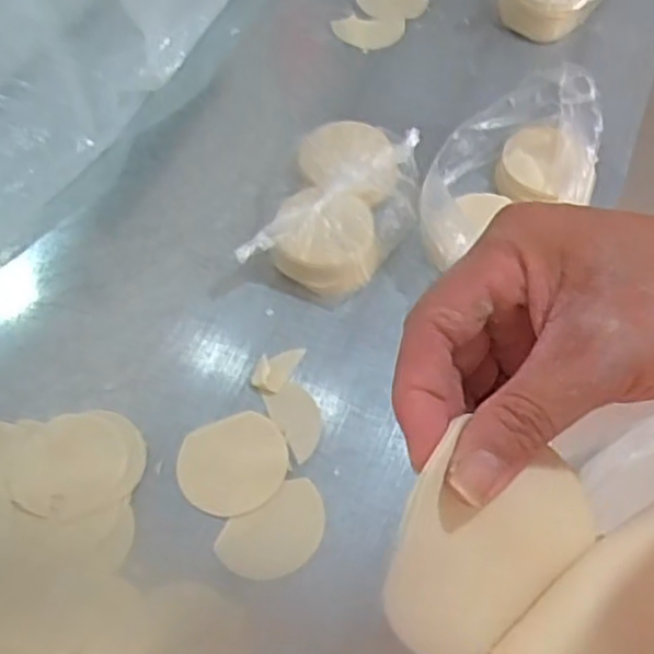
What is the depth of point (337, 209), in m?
0.66
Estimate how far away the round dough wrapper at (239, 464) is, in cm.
58.9
